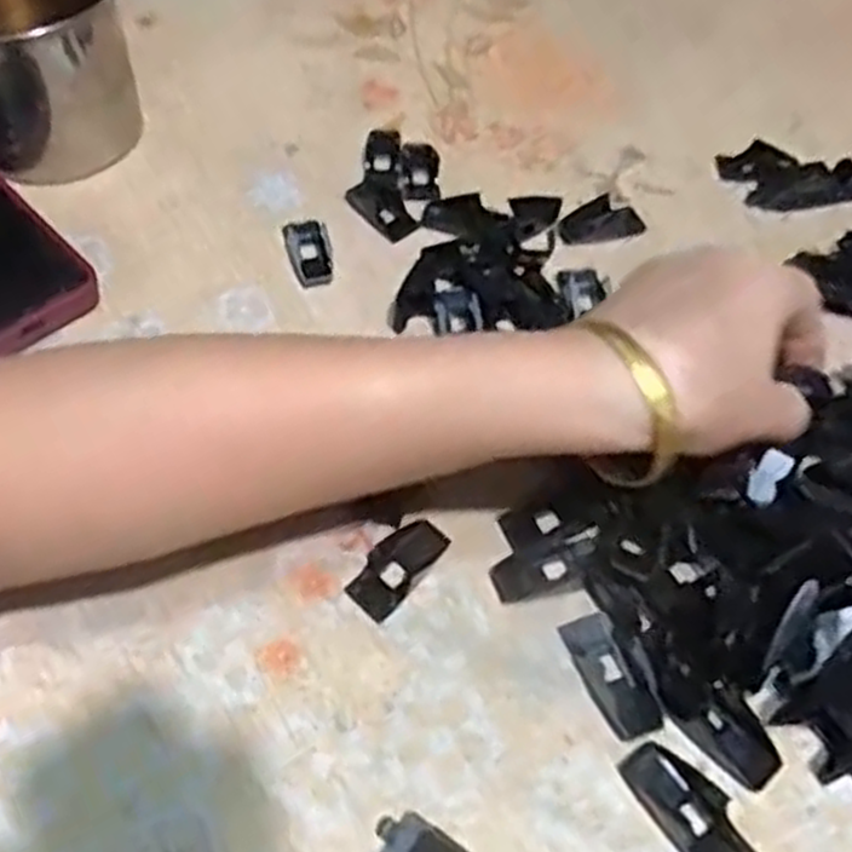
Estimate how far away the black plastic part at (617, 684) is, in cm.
31.3
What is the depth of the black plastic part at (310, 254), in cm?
43.7
